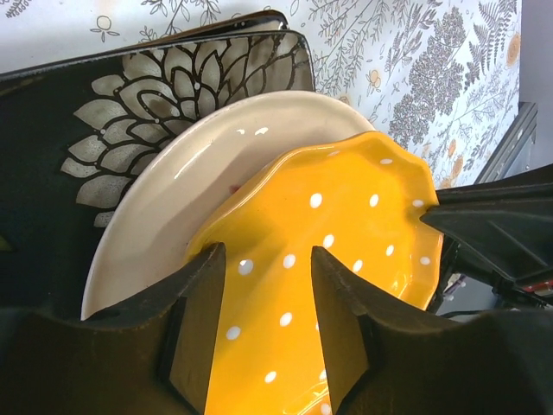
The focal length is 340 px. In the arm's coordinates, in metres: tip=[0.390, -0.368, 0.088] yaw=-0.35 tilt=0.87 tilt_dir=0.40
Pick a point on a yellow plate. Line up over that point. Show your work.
Yellow plate: at (352, 196)
Where the gripper would land: (249, 242)
Error right in the picture ≈ 0.065 m
Error up in the picture ≈ 0.012 m
Picture right, in the arm's axes = (cos(yaw), sin(yaw)) = (cos(-0.35), sin(-0.35)) = (0.939, -0.343)
Picture up, in the arm's axes = (-sin(yaw), cos(yaw)) = (0.343, 0.939)
Move = error right * picture right + error up * picture up = 0.065 * (0.939, -0.343) + 0.012 * (0.343, 0.939) = (0.065, -0.011) m
Target = tip + move = (0.390, -0.368) + (0.065, -0.011) = (0.455, -0.379) m
Length of the move = sqrt(0.065^2 + (-0.011)^2) = 0.066 m
Lined up before the move (within 0.02 m)? 0.066 >= 0.02, so no
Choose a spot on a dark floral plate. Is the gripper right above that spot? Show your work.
Dark floral plate: at (87, 121)
Where the gripper would land: (249, 242)
Error right in the picture ≈ -0.053 m
Error up in the picture ≈ 0.056 m
Picture right, in the arm's axes = (cos(yaw), sin(yaw)) = (cos(-0.35), sin(-0.35)) = (0.939, -0.343)
Picture up, in the arm's axes = (-sin(yaw), cos(yaw)) = (0.343, 0.939)
Move = error right * picture right + error up * picture up = -0.053 * (0.939, -0.343) + 0.056 * (0.343, 0.939) = (-0.031, 0.071) m
Target = tip + move = (0.390, -0.368) + (-0.031, 0.071) = (0.359, -0.297) m
Length of the move = sqrt((-0.031)^2 + 0.071^2) = 0.077 m
Lined up (within 0.02 m)? 0.077 >= 0.02, so no
